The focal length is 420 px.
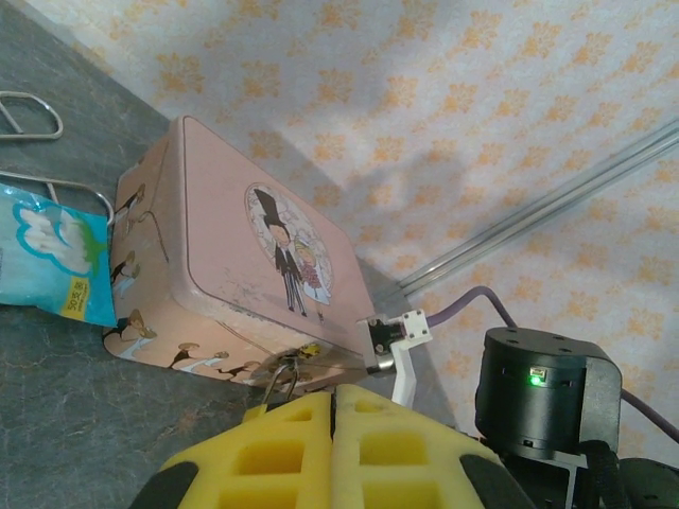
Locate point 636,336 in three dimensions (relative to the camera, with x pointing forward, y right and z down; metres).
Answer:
(0.673, 0.491, 0.132)

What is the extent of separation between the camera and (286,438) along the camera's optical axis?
0.231 ft

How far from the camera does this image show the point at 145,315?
249 mm

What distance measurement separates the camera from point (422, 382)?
0.700 metres

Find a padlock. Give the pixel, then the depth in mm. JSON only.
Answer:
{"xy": [278, 380], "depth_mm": 340}

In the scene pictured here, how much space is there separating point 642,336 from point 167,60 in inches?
31.32

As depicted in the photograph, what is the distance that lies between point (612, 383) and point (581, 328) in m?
0.583

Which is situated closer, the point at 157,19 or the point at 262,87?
the point at 157,19

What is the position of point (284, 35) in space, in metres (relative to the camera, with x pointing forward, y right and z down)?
(0.475, -0.057, -0.252)

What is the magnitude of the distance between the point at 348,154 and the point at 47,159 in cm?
40.9

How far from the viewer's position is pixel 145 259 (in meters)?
0.265

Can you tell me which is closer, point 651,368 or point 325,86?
point 325,86

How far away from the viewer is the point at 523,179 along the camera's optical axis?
0.773 m

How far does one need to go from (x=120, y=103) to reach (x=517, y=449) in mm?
449

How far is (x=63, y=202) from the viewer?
0.967ft

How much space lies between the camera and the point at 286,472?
72 millimetres

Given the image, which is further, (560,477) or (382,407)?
(560,477)

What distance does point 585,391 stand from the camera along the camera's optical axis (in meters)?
0.219
